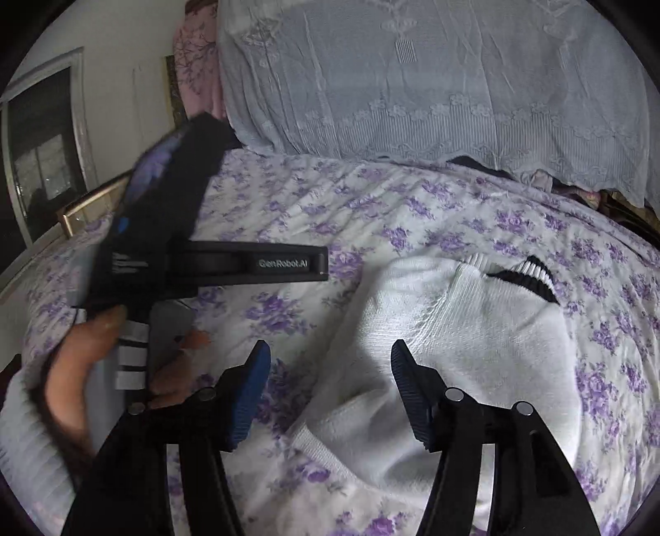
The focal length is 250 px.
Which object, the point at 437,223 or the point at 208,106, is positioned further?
the point at 208,106

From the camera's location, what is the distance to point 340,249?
0.969 feet

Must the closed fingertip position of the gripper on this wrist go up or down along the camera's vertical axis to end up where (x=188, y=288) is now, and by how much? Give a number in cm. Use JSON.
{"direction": "up", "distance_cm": 3.3}

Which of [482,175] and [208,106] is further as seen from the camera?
[208,106]

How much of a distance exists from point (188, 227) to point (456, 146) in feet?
2.22

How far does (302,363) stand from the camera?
0.19m

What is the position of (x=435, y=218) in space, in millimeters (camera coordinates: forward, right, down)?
(383, 169, -102)

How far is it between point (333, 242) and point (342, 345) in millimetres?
156

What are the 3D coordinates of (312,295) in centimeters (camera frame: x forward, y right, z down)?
(23.8, -1.8, 1.4)

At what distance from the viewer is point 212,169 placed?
0.12 m

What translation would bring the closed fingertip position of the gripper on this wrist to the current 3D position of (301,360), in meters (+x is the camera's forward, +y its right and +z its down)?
(0.061, -0.025, 0.026)

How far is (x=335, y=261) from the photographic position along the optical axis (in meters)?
0.28

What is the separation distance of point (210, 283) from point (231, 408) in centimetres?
5.8

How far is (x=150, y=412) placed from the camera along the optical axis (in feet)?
0.20

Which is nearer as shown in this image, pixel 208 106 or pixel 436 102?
pixel 436 102

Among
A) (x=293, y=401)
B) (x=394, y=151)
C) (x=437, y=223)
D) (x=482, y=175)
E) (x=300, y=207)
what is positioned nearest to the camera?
(x=293, y=401)

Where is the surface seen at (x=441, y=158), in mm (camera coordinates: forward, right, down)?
(584, 295, -330)

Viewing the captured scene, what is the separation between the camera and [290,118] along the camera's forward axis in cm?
72.9

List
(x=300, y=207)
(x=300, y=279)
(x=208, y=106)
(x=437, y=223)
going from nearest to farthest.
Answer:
(x=300, y=279) → (x=437, y=223) → (x=300, y=207) → (x=208, y=106)

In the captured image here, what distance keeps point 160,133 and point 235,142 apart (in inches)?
27.52

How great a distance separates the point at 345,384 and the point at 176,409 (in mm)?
98

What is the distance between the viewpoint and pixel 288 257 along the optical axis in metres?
0.13

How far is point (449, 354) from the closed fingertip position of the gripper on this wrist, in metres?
0.08

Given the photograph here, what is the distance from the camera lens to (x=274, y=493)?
110 mm

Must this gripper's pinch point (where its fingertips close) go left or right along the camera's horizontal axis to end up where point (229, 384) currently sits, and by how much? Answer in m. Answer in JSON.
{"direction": "left", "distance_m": 0.038}

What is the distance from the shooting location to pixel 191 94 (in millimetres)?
995
